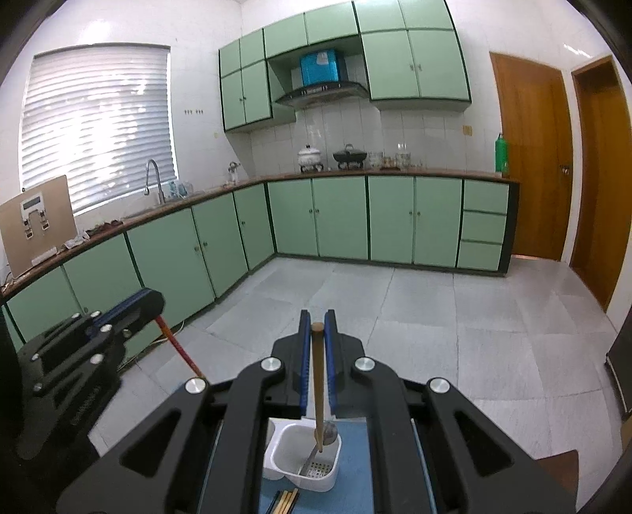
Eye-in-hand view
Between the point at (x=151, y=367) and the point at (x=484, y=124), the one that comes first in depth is the point at (x=151, y=367).
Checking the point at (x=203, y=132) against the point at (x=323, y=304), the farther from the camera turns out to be the point at (x=203, y=132).
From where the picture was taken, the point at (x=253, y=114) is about 1.97 meters away.
